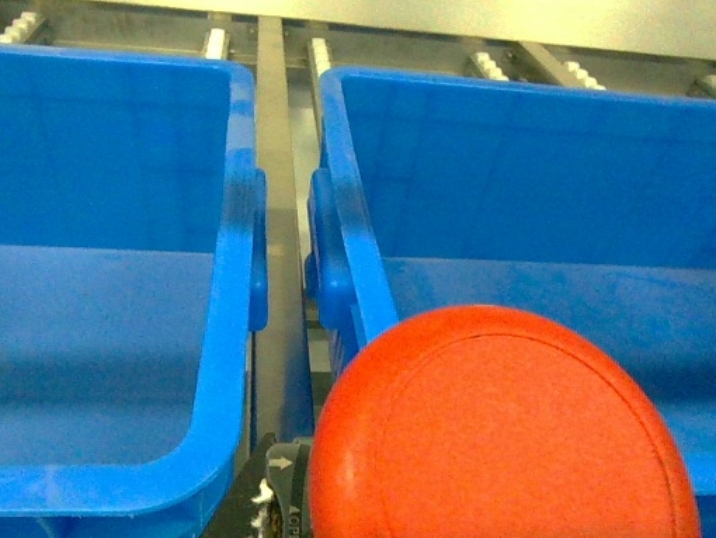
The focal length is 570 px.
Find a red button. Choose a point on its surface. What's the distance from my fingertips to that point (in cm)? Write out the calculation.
Where the fingertips would meet: pixel (383, 457), depth ≈ 10.0 cm
Red button: pixel (503, 500), depth ≈ 5.3 cm
Forward = object depth - fingertip depth = 5.3 - 10.0 = -4.7 cm
Right of the fingertips ≈ 0.7 cm
Down from the fingertips ≈ -0.7 cm
Total distance = √(forward² + right² + down²) = √((-4.7)² + 0.7² + (-0.7)²) = 4.8 cm
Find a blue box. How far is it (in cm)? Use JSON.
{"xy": [69, 264], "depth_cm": 44.5}
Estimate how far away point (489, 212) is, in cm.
47.4
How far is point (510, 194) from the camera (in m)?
0.463
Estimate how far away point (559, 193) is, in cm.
46.7
